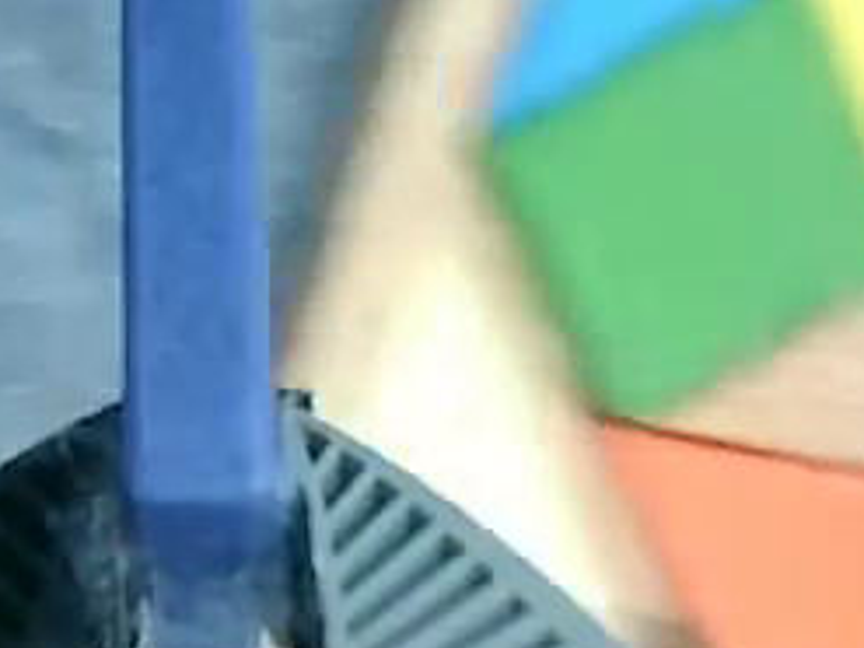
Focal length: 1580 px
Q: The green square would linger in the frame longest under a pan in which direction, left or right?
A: right
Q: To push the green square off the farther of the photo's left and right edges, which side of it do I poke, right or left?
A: right
